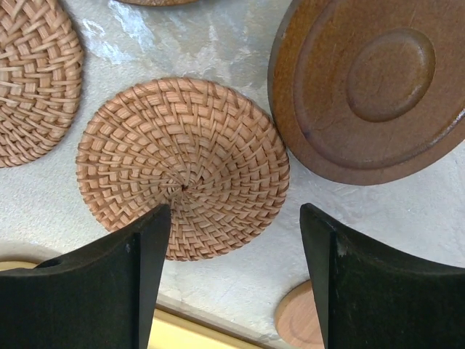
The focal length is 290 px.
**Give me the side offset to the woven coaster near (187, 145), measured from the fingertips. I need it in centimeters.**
2.3 cm to the left or so.

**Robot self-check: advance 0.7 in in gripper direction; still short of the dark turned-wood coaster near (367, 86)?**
yes

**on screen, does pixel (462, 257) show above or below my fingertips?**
In the shot, pixel (462, 257) is below the fingertips.

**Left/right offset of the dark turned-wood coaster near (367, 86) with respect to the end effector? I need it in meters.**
0.060 m to the right, approximately.

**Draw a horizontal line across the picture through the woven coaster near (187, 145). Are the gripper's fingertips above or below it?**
In the picture, the gripper's fingertips are below the woven coaster near (187, 145).

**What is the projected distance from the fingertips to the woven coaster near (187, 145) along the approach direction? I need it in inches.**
Approx. 0.7 in.

